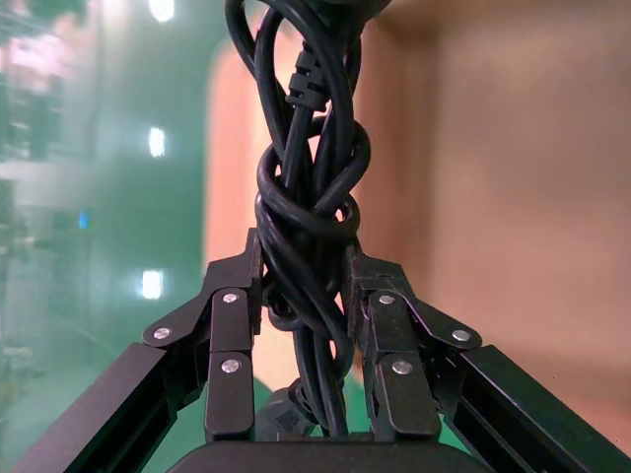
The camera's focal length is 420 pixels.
I want to know how far pixel (385, 387) is from the camera.
Answer: Estimated at 3.6 in.
distance from camera to pixel (343, 132)?
Answer: Roughly 5.4 in.
Looking at this photo, what's the depth of pixel (390, 366)?
Answer: Looks like 3.8 in.
Report the depth value at pixel (514, 432).
Answer: 3.7 in, roughly.
What's the depth of pixel (291, 136) in this frame?
Answer: About 5.4 in from the camera.
